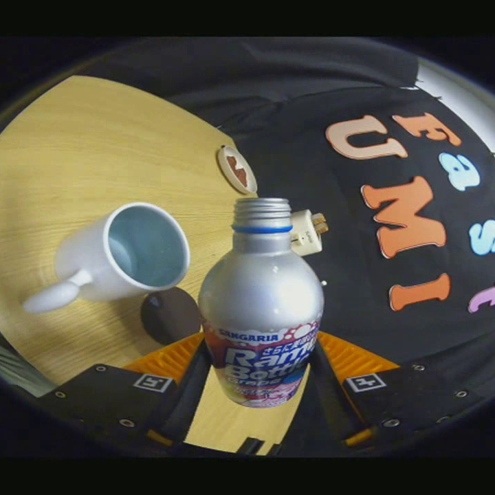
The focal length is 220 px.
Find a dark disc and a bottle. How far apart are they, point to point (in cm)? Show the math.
Dark disc: pixel (169, 315), depth ≈ 26.0 cm
Bottle: pixel (260, 302), depth ≈ 9.2 cm
Gap across the image ≈ 13.2 cm
Depth gap = 26.0 - 9.2 = 16.8 cm
Distance = sqrt(gap across the image^2 + depth gap^2) = sqrt(13.2^2 + 16.8^2) = 21.4 cm
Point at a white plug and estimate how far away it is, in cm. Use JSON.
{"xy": [308, 232], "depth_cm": 61.6}
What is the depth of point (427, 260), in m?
0.705
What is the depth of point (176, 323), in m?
0.264
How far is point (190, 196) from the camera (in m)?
0.411
